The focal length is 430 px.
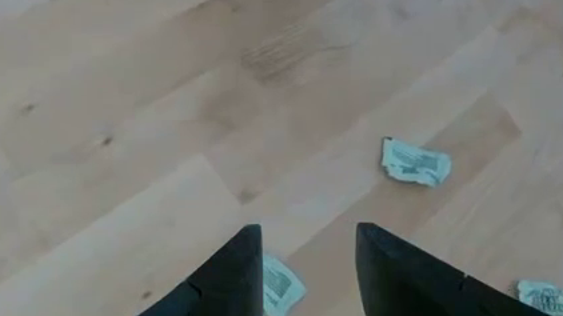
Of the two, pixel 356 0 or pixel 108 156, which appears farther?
pixel 356 0

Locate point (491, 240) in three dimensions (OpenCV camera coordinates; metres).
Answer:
(0.168, 0.066, 0.351)

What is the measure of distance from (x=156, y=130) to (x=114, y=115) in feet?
0.093

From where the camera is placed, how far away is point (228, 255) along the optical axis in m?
0.085

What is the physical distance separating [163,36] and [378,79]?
170mm

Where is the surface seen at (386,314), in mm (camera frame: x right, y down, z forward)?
(21, 31, 86)

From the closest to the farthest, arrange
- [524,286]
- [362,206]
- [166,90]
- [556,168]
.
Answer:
[166,90], [362,206], [524,286], [556,168]

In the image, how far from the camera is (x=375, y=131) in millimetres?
339

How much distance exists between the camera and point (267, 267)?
28.2 cm

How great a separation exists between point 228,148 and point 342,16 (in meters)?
0.150

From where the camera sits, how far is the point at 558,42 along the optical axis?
43.2cm

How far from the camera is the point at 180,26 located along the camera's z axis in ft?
1.003

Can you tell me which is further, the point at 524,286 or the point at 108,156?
the point at 524,286

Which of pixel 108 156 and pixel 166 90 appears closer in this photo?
pixel 108 156

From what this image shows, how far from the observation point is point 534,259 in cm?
36.0

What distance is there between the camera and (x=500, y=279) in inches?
13.56

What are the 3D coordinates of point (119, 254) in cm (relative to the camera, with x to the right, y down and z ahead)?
(-9.9, 5.8, 25.8)

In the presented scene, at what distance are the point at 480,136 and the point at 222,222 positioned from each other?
235 mm

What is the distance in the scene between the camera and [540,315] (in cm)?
6.3

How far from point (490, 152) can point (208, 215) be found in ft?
0.807

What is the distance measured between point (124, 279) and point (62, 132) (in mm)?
99

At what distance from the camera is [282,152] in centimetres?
30.8

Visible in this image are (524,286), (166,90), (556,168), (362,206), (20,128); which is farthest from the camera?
(556,168)
